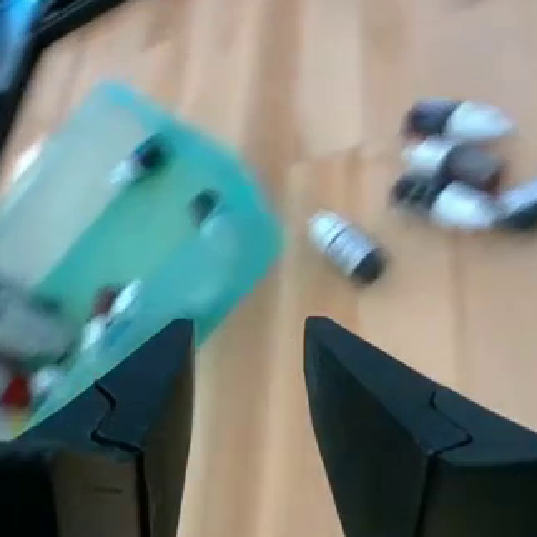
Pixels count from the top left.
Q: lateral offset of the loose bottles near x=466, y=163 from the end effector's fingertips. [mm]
Roughly 112 millimeters to the right for the loose bottles near x=466, y=163.
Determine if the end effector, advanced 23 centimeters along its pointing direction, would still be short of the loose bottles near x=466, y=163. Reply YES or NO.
NO
